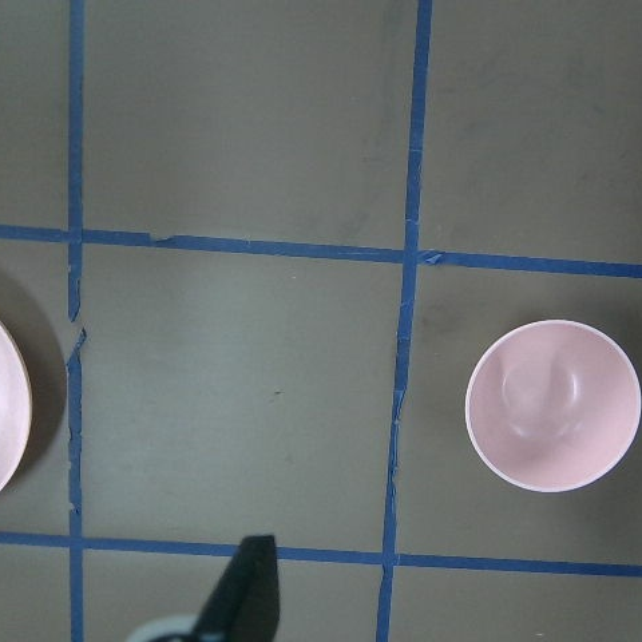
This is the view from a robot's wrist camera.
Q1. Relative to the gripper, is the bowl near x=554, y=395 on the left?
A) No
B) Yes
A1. A

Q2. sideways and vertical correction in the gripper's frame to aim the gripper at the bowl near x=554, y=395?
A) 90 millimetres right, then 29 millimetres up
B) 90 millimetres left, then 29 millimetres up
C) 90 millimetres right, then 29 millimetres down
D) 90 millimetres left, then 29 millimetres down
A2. C

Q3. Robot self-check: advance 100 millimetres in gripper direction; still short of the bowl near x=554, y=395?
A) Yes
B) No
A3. A

